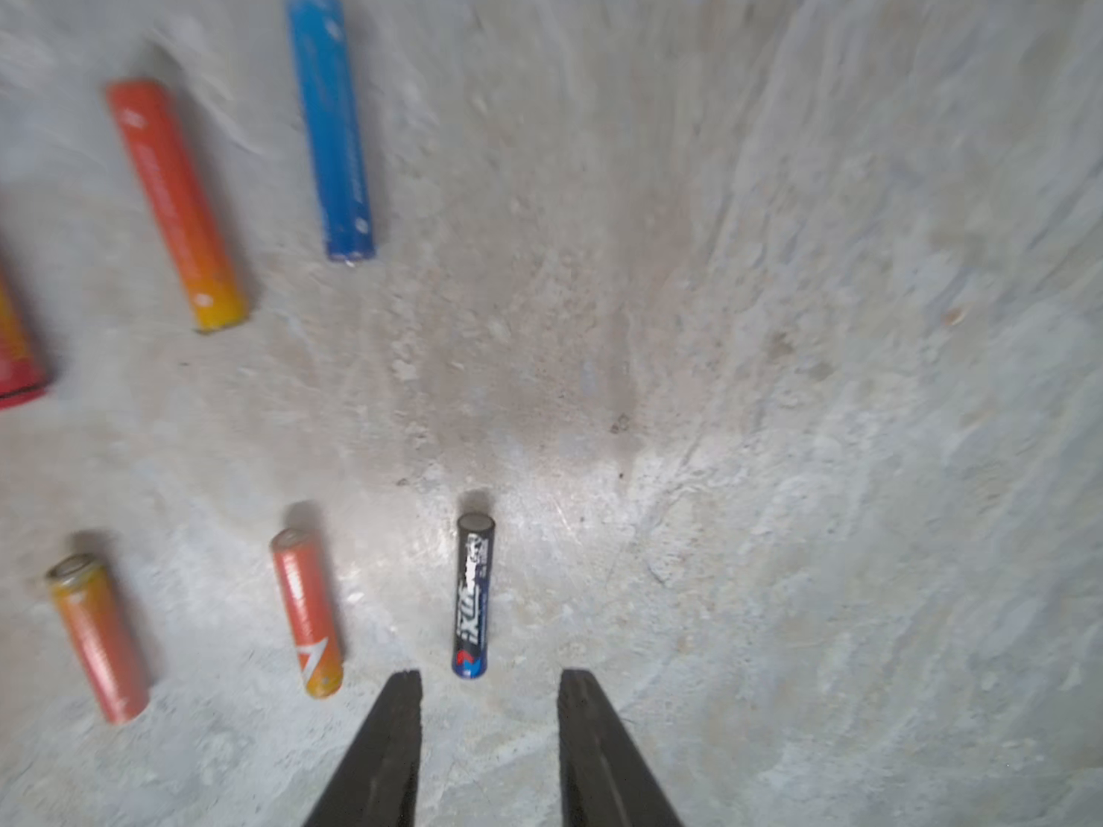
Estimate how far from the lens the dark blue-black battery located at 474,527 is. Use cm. 12.8 centimetres.
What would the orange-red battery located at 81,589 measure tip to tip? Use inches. 1.8 inches.
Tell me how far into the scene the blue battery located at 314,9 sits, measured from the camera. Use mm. 91 millimetres.
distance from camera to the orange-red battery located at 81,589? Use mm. 122 millimetres.
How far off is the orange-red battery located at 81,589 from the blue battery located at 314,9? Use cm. 13.2 centimetres.
